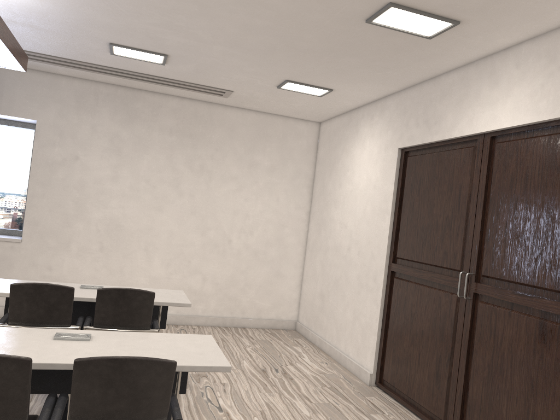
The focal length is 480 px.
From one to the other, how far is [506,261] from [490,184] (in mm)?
605

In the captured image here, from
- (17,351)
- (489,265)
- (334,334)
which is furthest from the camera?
(334,334)

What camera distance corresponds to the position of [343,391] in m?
4.47

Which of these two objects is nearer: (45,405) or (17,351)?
(45,405)

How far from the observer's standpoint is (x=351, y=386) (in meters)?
4.65

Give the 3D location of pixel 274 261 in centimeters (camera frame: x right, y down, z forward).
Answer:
(-8, 70, 668)

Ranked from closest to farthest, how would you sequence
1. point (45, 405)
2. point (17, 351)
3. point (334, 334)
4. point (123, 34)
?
point (45, 405) → point (17, 351) → point (123, 34) → point (334, 334)

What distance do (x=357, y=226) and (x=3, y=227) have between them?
4363mm

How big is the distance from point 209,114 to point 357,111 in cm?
195

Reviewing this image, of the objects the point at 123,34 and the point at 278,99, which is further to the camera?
the point at 278,99

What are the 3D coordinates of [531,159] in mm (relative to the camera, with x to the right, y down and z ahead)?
(1677, -339, 3236)

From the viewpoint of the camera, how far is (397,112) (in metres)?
4.87

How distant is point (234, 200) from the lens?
6497 millimetres

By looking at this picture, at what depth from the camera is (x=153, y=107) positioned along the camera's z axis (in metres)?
6.15

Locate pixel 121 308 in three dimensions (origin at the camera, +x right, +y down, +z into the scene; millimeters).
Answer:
(-1070, 666, 3278)

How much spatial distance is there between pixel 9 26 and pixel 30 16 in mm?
479

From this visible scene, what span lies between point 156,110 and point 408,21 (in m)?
3.81

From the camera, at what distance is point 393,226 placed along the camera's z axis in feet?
15.6

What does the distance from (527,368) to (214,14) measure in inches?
126

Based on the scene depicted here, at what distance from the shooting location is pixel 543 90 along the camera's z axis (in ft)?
10.3

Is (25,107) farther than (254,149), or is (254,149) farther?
(254,149)

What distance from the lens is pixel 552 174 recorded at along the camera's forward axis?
3.06 metres

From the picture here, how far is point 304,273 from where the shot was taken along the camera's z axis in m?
6.75
